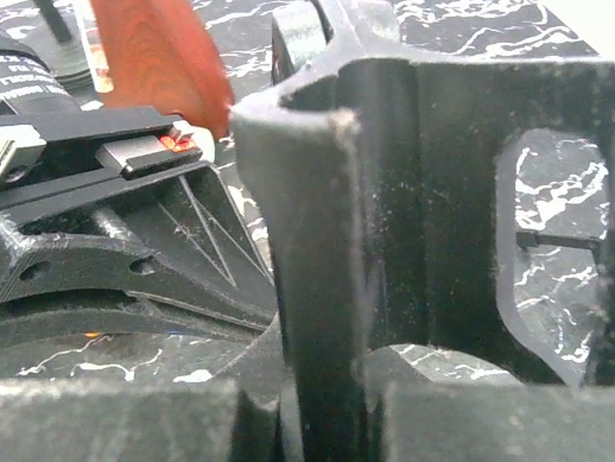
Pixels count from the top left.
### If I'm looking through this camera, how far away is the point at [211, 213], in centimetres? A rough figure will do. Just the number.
19

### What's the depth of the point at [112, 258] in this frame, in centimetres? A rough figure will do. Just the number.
14

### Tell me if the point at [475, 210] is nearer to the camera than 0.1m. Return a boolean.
True

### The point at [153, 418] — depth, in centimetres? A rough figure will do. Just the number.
3

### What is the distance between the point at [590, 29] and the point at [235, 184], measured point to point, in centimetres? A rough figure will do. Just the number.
43

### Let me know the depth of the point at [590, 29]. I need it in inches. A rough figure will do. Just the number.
20

